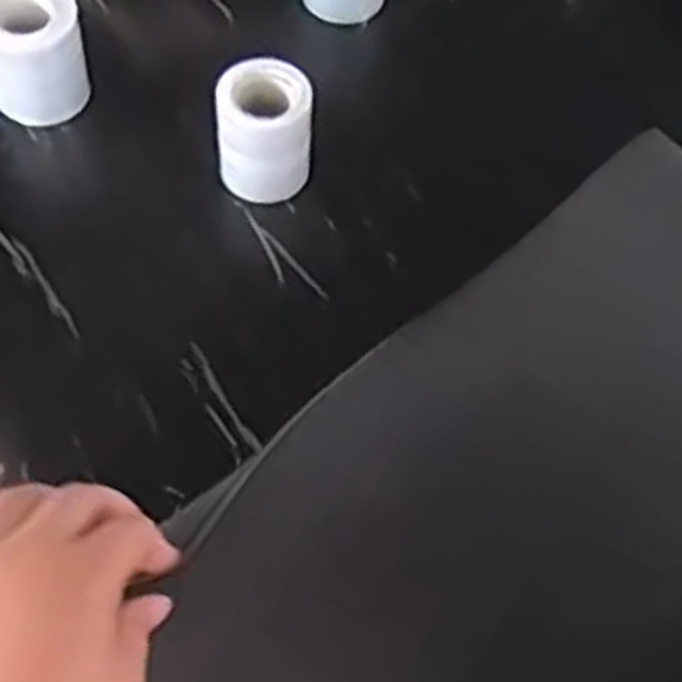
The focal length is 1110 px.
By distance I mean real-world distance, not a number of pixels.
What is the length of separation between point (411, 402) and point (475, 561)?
85mm

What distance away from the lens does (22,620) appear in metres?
0.381

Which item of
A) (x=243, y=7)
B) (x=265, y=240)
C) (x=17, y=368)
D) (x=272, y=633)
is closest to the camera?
(x=272, y=633)

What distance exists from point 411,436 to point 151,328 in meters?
0.166

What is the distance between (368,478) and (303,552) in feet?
0.163

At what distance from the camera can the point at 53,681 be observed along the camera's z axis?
0.381 meters

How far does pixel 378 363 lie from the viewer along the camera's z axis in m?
0.559

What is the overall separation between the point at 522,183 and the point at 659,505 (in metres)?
0.234

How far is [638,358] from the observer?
57.4 cm

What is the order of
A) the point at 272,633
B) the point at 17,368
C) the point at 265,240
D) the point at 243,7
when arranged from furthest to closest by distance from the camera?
1. the point at 243,7
2. the point at 265,240
3. the point at 17,368
4. the point at 272,633

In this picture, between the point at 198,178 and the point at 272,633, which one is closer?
the point at 272,633

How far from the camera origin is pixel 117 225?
26.37 inches

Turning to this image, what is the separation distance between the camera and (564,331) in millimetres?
577

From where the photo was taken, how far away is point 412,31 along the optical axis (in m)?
0.776

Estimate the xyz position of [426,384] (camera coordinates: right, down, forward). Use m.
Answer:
(0.043, 0.022, 0.563)

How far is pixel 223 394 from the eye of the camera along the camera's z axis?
60.5 cm

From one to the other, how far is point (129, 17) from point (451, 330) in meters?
0.338

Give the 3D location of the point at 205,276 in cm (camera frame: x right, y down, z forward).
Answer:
(-7.9, -3.8, 64.7)

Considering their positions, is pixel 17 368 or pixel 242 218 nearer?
pixel 17 368

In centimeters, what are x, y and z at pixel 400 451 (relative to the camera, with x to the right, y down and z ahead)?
(3.0, 5.5, 55.5)

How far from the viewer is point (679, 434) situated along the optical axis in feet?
1.843

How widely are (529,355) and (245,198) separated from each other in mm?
204
